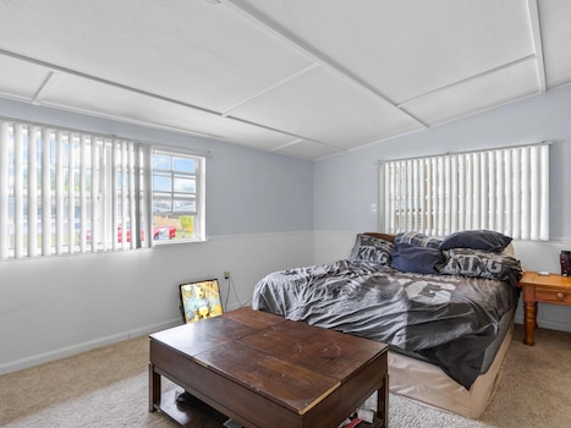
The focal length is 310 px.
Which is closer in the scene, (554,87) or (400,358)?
(400,358)

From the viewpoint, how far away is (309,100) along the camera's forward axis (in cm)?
295

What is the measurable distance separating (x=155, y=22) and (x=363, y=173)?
331 cm

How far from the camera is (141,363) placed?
2.76m

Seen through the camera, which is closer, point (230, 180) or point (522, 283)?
point (522, 283)

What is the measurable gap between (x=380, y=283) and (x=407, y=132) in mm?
2369

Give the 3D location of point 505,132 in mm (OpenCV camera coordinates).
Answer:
(2483, -912, 3216)

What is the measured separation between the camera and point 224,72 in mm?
2411

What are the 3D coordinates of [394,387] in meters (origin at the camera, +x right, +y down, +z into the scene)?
(0.75, 1.17, 2.00)

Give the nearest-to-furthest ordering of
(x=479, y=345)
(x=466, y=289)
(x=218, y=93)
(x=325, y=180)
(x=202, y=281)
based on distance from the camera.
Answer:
1. (x=479, y=345)
2. (x=466, y=289)
3. (x=218, y=93)
4. (x=202, y=281)
5. (x=325, y=180)

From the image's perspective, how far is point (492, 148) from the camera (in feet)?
10.7

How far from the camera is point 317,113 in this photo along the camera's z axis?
3.24 metres

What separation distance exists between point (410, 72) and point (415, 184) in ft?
5.83

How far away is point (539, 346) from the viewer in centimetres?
255

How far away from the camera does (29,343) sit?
2.82 metres

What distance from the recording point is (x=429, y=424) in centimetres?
169

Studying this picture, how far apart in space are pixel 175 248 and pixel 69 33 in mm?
2227

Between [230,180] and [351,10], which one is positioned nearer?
[351,10]

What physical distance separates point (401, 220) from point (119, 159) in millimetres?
3356

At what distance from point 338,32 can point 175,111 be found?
1772mm

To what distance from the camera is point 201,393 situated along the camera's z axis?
165cm

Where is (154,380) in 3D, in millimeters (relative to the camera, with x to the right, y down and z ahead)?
(-791, 1040, 2028)

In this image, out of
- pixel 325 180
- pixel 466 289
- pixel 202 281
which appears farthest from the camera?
pixel 325 180
